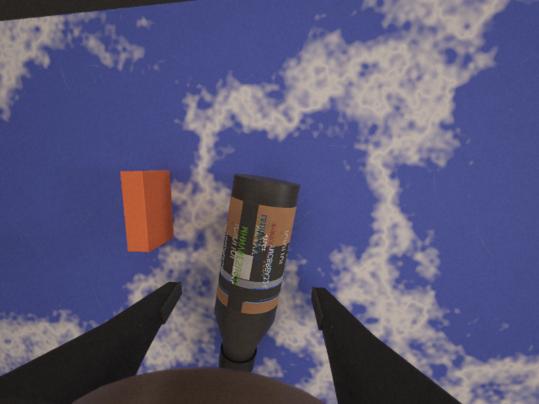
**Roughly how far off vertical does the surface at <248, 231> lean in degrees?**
Roughly 79°.

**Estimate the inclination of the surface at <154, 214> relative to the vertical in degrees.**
Roughly 0°.

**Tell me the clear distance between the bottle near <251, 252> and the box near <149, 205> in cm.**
Roughly 5 cm.

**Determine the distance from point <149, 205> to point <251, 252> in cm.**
Roughly 8 cm.

